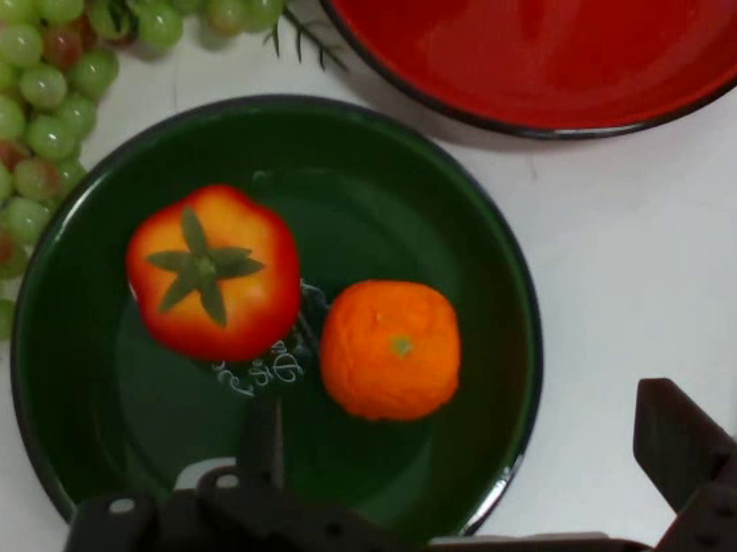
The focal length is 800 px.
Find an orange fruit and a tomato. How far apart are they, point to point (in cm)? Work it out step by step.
Orange fruit: at (392, 344), depth ≈ 31.6 cm
Tomato: at (211, 259), depth ≈ 31.2 cm
Gap across the image ≈ 7.8 cm
Depth gap = 31.6 − 31.2 = 0.4 cm
Straight-line distance = √(gap across the image² + depth gap²) = √(7.8² + 0.4²) = 7.8 cm
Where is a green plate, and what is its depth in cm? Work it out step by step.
Location: (117, 412)
Edge pixels: (19, 296), (539, 331)
Apparent size = √((539 − 19)² + (331 − 296)²) = 521 px
True size ≈ 21.8 cm
Distance = focal length × true size ÷ apparent size = 800 × 21.8 ÷ 521 = 33.5 cm
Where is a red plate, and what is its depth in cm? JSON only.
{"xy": [521, 67], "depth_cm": 38.5}
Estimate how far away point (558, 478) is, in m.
0.353
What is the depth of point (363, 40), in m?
0.356
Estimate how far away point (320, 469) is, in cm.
35.4
